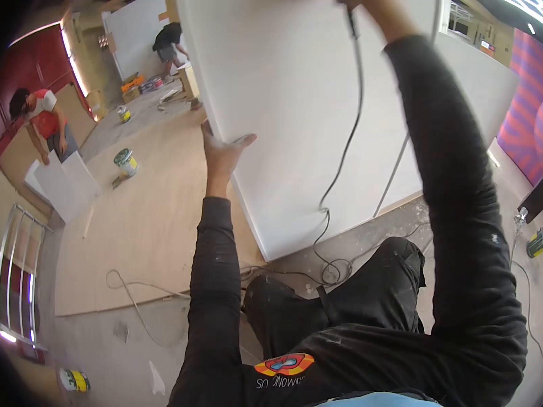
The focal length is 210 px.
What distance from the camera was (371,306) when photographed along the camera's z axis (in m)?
0.47

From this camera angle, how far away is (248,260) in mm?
931

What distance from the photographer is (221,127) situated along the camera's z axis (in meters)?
0.38

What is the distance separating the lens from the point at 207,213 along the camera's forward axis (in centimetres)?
39.3

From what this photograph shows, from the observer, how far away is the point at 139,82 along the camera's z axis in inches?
93.69

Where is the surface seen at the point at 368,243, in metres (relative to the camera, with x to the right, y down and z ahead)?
(0.464, 0.196, 0.925)

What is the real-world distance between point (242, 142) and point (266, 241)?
0.45 metres

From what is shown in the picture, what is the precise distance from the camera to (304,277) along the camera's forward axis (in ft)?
2.90

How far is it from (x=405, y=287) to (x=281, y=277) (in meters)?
0.54

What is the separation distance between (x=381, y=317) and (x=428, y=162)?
0.44 meters

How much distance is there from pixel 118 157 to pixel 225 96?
143.1 cm

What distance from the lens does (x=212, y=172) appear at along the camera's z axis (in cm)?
39.6

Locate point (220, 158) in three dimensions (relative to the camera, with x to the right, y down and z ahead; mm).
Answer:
(-98, -86, 388)

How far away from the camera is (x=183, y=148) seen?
4.620 feet

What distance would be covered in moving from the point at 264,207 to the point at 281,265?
0.42m

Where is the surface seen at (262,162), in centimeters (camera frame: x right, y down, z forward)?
(-2.2, -9.5, 48.0)

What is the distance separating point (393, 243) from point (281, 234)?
39.7 centimetres

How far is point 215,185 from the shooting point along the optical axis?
0.39 metres
